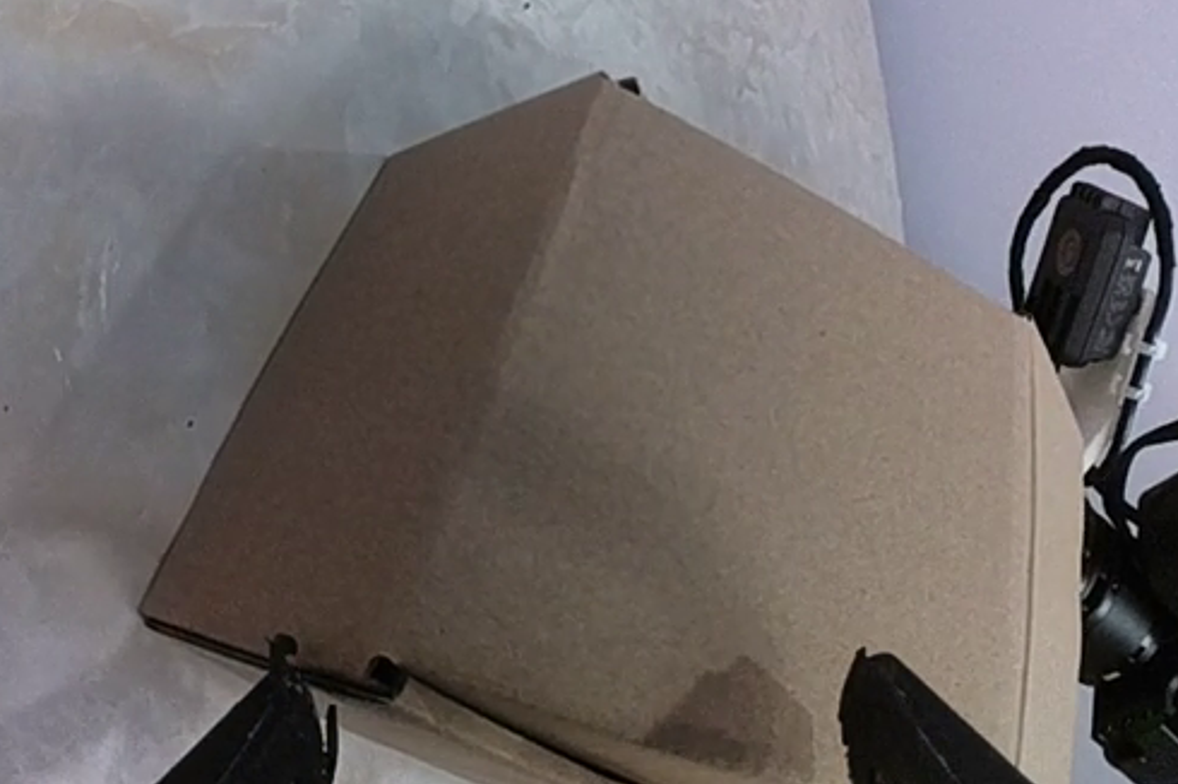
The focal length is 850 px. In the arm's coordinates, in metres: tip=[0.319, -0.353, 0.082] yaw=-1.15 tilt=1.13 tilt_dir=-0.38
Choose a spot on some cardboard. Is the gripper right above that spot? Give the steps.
Cardboard: pixel (614, 438)
Spot straight below the gripper: (582, 705)
Gap right in the image ≈ 0.012 m
Gap up in the image ≈ 0.033 m
Image right, in the arm's axes = (cos(yaw), sin(yaw)) = (cos(-1.15), sin(-1.15)) = (0.408, -0.913)
Image up, in the arm's axes = (-sin(yaw), cos(yaw)) = (0.913, 0.408)
Move = gap right · image right + gap up · image up = 0.012 · (0.408, -0.913) + 0.033 · (0.913, 0.408) = (0.035, 0.003) m
New position = tip + move = (0.319, -0.353) + (0.035, 0.003) = (0.354, -0.350) m
Distance to move = √(0.035² + 0.003²) = 0.035 m
Lined up (within 0.02 m)? 0.035 ≥ 0.02, so no
